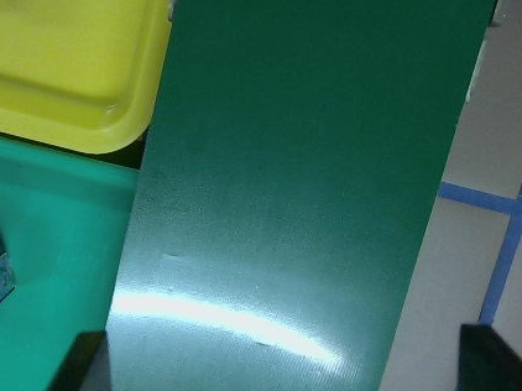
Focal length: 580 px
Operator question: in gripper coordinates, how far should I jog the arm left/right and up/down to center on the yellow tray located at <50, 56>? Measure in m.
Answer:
Left by 0.127 m, then up by 0.083 m
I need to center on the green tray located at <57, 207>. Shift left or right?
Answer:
Left
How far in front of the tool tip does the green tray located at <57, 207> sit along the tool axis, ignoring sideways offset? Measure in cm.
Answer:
20.4 cm
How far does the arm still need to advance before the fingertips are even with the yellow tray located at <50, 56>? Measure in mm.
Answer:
203 mm
